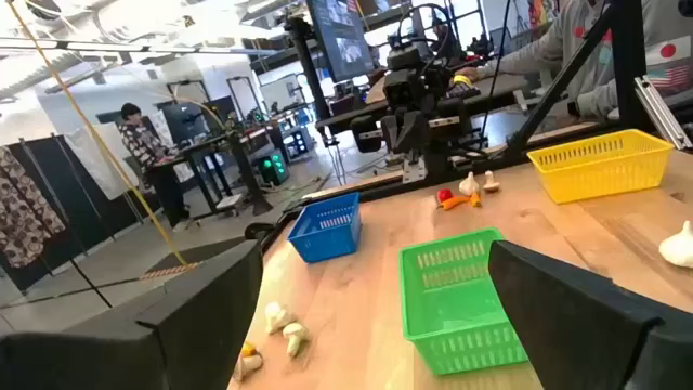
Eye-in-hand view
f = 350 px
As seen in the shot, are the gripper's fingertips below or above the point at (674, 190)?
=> Below.
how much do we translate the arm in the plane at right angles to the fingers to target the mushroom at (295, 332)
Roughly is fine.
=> 0.07 m to the left and 0.22 m down.
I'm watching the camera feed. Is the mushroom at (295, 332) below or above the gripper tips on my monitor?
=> Below.
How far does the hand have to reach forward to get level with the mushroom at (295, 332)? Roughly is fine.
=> 0.22 m.
